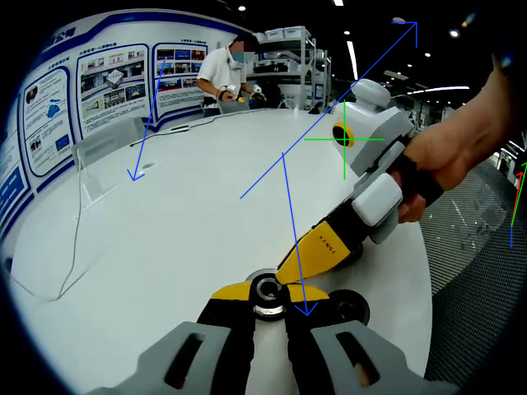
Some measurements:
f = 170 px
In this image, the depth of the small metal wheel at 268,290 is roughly 5 inches.
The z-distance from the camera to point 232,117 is 41 inches.
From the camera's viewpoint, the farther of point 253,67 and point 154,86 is point 253,67.
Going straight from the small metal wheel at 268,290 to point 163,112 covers 98 inches.
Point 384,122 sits 4 inches from the camera.
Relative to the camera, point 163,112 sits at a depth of 70 inches.
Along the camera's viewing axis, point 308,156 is 16 inches out.
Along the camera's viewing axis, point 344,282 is 5 inches out.
